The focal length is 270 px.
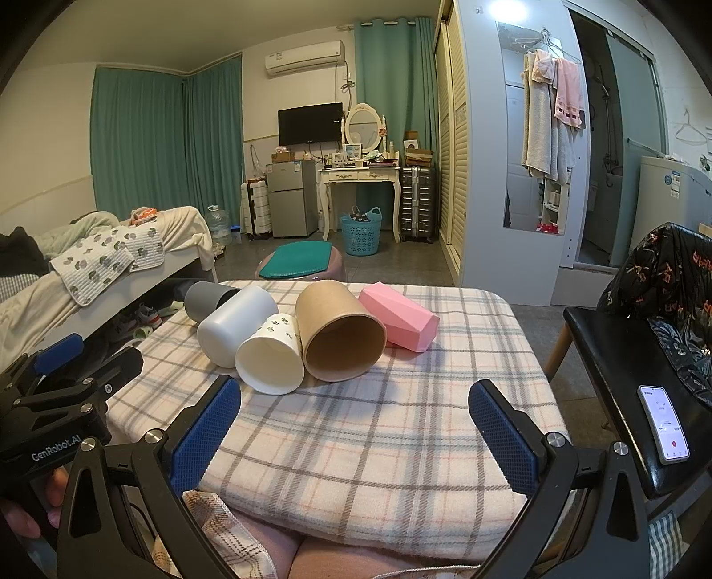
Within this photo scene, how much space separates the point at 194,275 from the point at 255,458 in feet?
6.442

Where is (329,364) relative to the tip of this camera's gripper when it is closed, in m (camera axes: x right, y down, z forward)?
(-0.032, 0.036, 0.172)

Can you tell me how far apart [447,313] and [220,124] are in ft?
12.184

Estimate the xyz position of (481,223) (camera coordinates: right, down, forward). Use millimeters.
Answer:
(629, -386, 1247)

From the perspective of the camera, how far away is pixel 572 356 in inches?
37.78

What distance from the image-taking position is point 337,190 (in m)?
2.647

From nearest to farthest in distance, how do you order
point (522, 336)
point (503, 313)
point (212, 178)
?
point (522, 336)
point (503, 313)
point (212, 178)

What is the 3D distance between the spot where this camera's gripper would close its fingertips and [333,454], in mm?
127

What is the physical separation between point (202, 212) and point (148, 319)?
8.334ft

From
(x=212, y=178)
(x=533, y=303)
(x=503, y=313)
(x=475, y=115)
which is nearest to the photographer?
(x=503, y=313)

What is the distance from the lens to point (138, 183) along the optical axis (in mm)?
2182

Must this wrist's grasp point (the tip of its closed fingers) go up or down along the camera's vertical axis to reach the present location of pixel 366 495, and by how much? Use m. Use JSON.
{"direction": "down", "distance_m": 0.114}

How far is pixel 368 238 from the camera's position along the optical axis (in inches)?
82.47

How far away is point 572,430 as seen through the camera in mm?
646

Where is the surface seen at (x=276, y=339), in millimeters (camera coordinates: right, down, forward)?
(-76, 37, 252)

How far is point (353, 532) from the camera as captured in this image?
14.8cm

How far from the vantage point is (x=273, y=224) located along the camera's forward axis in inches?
107.79

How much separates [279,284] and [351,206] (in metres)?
2.388

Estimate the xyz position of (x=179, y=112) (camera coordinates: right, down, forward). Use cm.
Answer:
(-237.7, -252.6, 246.0)

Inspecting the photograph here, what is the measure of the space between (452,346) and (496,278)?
1.222 metres

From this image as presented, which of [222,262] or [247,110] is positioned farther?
[247,110]

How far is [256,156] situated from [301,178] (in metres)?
0.882

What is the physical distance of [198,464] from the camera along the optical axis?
6.7 cm

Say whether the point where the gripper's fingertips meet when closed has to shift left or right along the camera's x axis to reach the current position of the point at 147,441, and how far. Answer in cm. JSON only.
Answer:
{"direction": "left", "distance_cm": 6.4}

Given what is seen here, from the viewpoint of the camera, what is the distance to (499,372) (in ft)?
0.928

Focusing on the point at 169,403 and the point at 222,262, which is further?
the point at 222,262

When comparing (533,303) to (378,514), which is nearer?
(378,514)
